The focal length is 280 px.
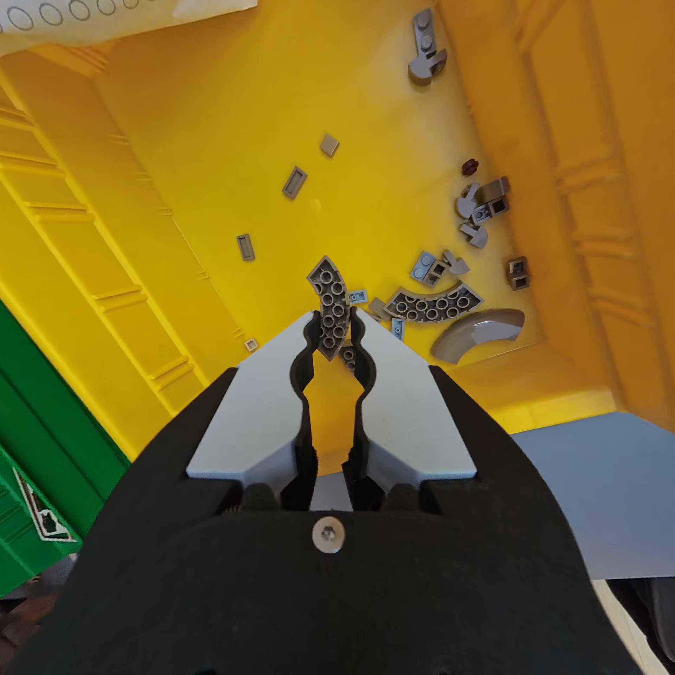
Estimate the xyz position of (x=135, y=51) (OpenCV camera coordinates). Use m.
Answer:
(-0.115, -0.163, 0.161)

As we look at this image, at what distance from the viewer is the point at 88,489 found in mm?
210

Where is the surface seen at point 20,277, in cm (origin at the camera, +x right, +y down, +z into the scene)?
(-13.1, -2.5, 11.7)

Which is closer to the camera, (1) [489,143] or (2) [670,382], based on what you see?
(2) [670,382]

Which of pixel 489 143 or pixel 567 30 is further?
pixel 489 143

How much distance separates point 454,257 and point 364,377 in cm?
9.5

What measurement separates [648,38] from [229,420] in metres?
0.13

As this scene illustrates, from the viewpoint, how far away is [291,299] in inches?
7.64

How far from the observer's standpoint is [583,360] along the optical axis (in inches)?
5.25

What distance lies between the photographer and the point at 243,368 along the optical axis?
0.10 m

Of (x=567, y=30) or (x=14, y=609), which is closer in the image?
(x=567, y=30)

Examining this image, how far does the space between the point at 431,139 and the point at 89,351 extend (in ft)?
0.64

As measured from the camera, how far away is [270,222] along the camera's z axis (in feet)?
0.59

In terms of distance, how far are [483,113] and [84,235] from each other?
200 millimetres

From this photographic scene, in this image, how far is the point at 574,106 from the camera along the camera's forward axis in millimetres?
82

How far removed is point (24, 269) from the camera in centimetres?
11.9

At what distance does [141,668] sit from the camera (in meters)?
0.04

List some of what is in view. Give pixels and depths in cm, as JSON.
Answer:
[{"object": "yellow bin", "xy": [219, 153], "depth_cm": 17.1}, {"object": "curved grey brick", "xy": [331, 310], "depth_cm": 15.0}]
